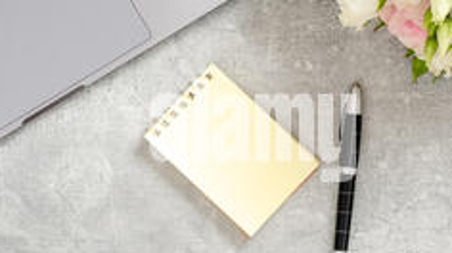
The true length of the yellow notepad, not its pixel size, is 3.9in.
A grasp on the yellow notepad requires a jaw opening of about 2.7in.
In the real world, the longest dimension of the spiral binding is about 2.4in.
Measured from the camera, the spiral binding is 33.6in away.
